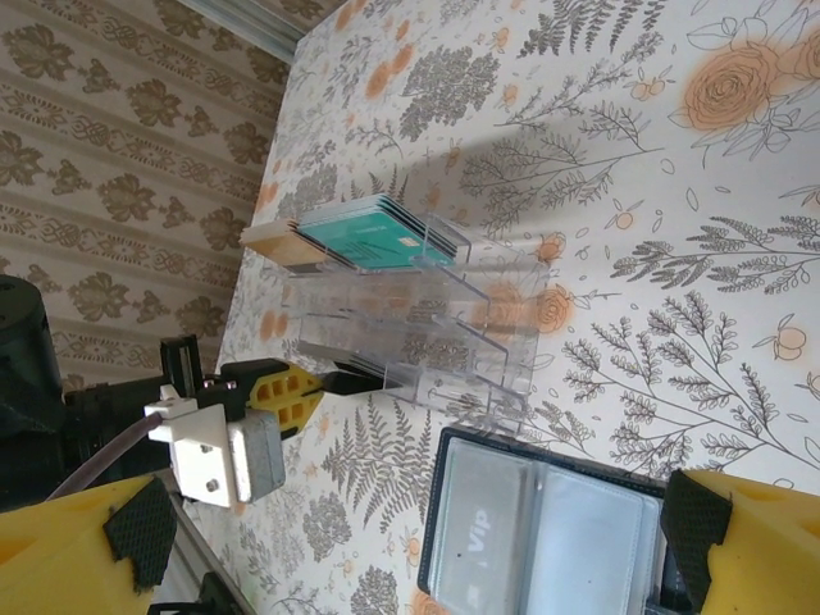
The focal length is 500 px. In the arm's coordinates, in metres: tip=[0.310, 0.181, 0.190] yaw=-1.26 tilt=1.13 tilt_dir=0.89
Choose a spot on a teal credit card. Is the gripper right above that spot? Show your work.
Teal credit card: pixel (372, 237)
Going straight down, the gripper lands at: (751, 508)
Gap right in the image ≈ -0.111 m
Gap up in the image ≈ 0.138 m
Image right, in the arm's axes = (cos(yaw), sin(yaw)) = (cos(-1.26), sin(-1.26)) = (0.306, -0.952)
Image up, in the arm's axes = (-sin(yaw), cos(yaw)) = (0.952, 0.306)
Move = gap right × image right + gap up × image up = -0.111 × (0.306, -0.952) + 0.138 × (0.952, 0.306) = (0.097, 0.148) m
New position = tip + move = (0.310, 0.181) + (0.097, 0.148) = (0.407, 0.329) m
Distance to move = √(0.097² + 0.148²) = 0.177 m
Lined up (within 0.02 m)? 0.177 ≥ 0.02, so no
